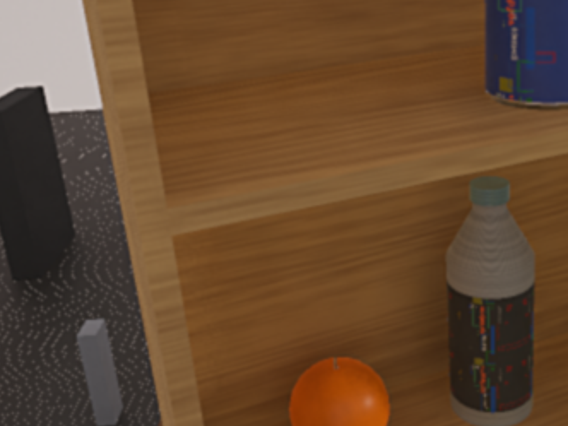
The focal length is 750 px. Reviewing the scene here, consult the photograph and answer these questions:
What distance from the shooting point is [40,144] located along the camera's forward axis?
275.5cm

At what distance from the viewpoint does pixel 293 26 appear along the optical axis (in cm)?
52.9

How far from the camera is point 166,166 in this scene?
1.193ft

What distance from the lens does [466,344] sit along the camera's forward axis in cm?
57.8

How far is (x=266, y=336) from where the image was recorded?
2.000 feet

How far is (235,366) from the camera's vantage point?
0.611 meters

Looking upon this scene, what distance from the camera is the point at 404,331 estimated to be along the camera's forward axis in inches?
25.48
